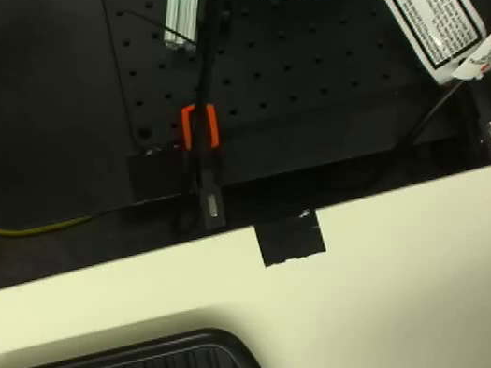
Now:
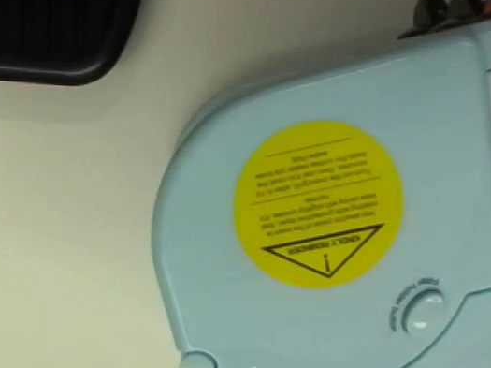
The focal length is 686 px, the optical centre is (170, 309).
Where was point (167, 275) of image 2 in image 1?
out of view
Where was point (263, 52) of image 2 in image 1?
out of view
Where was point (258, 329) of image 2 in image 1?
out of view
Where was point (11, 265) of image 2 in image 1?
out of view
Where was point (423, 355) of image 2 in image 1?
out of view
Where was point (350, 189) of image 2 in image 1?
out of view
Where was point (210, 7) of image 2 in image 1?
out of view
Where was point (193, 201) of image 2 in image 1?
out of view
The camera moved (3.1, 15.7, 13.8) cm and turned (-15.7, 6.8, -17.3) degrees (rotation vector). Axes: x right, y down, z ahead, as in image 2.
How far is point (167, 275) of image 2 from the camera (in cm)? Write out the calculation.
In image 1: out of view, so can't triangulate
Depth ≈ 27.7 cm
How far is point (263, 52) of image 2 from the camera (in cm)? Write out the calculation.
In image 1: out of view, so can't triangulate
Depth ≈ 44.6 cm
